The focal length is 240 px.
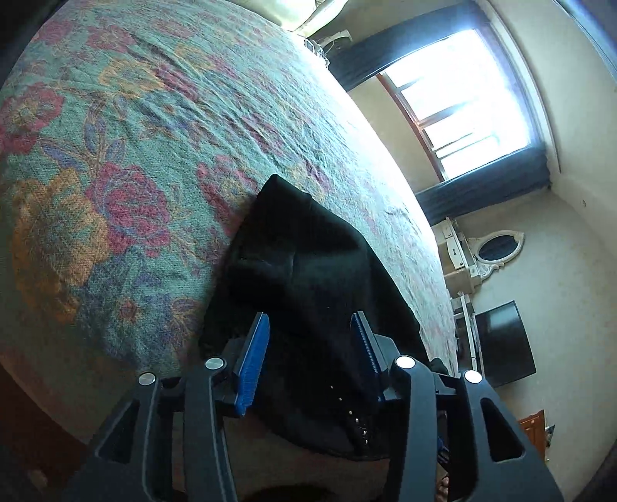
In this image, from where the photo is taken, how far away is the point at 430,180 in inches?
118.73

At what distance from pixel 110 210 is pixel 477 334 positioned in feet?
8.499

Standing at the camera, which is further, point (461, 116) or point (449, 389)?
point (461, 116)

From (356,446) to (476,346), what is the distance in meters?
2.306

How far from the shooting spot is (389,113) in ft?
8.495

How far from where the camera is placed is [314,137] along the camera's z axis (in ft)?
1.272

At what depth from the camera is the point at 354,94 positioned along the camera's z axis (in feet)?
8.231

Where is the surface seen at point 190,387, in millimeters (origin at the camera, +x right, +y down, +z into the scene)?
(-37, 40, 59)

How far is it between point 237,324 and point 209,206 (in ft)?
0.282

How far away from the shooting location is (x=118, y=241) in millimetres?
93

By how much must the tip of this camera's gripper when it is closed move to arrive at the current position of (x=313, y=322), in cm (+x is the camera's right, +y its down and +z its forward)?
(0.3, 1.2, 3.7)

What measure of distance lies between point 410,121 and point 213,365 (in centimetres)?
342.9

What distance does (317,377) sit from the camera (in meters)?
0.161

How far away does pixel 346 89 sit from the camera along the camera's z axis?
2362 millimetres

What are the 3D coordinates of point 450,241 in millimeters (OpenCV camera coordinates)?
(1850, -217, 2677)

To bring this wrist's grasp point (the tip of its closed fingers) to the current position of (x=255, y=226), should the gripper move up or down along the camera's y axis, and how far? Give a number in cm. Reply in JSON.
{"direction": "up", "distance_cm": 5.9}

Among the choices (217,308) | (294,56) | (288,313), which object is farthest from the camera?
(294,56)

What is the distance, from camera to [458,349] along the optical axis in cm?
177.0

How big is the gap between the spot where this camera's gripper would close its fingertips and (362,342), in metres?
0.044

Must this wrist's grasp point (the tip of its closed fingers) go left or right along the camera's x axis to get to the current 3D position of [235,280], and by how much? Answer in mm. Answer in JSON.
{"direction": "left", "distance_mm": 45}

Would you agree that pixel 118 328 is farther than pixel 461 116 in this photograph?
No

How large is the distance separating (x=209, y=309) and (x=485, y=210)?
156.60 inches

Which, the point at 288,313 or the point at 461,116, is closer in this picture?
the point at 288,313

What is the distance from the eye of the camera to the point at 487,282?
7.630 feet

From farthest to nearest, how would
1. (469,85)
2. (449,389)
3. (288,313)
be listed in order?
(469,85), (288,313), (449,389)

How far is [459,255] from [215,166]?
2911 mm

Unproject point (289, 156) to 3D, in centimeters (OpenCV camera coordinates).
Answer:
(-2.6, -13.1, 28.6)
